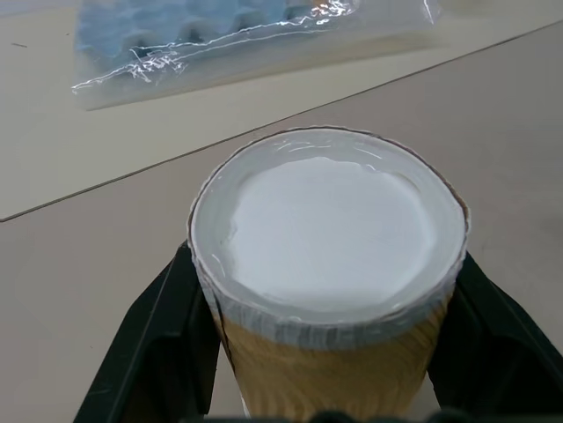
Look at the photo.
### Tell me which of the spot at pixel x=128, y=101 and the spot at pixel x=152, y=319 sits nearer to the lens.
The spot at pixel x=152, y=319

### The spot at pixel x=210, y=224 or the spot at pixel x=89, y=192: which one is farther away from the camera?
The spot at pixel x=89, y=192

### In this picture, how far from the camera is the spot at pixel x=200, y=21?
Roughly 10.8 inches

